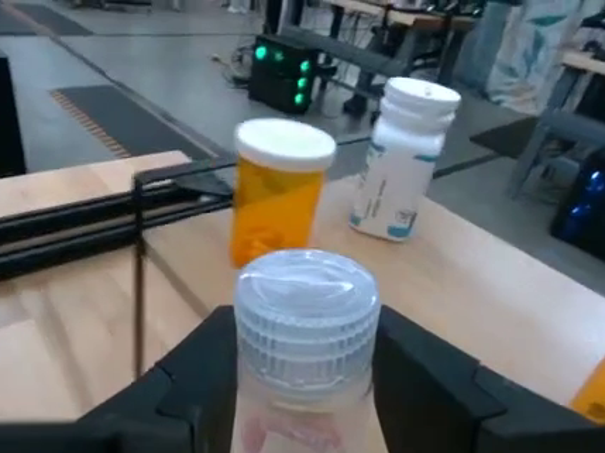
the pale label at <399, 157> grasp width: 3.5 cm.
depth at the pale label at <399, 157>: 25.1 cm.
